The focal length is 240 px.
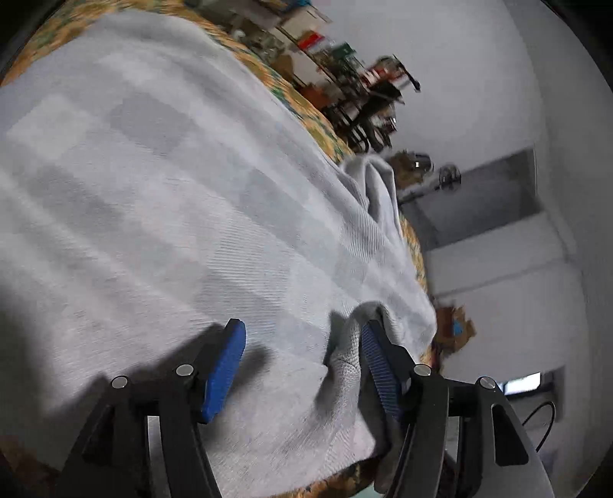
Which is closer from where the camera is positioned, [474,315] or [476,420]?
[476,420]

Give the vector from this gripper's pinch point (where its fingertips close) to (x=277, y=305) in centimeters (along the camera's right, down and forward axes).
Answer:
(-2.0, -0.2, 4.8)

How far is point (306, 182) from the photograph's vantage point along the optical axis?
9.76 inches

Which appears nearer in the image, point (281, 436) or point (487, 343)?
point (281, 436)

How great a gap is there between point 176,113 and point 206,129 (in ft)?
0.099

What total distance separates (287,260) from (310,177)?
0.358 feet

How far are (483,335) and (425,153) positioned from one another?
249.9cm

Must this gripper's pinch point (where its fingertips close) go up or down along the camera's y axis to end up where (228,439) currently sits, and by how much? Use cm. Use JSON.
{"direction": "down", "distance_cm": 7.2}

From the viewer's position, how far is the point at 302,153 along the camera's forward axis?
250 millimetres

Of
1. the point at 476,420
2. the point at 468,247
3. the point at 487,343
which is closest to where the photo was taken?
the point at 476,420

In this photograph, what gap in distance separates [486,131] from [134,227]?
328.3 centimetres

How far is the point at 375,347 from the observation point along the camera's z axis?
9.9 cm

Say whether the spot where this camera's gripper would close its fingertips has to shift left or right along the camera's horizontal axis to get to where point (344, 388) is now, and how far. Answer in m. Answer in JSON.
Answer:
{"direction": "right", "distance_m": 0.034}

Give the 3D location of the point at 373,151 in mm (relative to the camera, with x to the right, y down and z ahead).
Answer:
(646, -1037, 1991)

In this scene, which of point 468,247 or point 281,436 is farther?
point 468,247

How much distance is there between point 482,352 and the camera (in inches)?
92.29

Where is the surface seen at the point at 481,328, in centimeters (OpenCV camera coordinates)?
(242.2, 89.7, 248.6)

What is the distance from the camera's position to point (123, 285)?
0.095m

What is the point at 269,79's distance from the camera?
25.9cm

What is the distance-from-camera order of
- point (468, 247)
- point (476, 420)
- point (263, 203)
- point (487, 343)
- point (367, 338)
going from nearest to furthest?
1. point (476, 420)
2. point (367, 338)
3. point (263, 203)
4. point (487, 343)
5. point (468, 247)

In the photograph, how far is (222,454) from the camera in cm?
10.0

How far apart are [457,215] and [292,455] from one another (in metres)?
3.918

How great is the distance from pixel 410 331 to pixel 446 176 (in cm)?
301.1

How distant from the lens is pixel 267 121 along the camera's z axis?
21.6 cm

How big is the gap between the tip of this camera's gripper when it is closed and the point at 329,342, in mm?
97

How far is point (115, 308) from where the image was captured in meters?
0.089

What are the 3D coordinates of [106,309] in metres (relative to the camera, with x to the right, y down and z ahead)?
(-0.097, 0.023, 0.085)
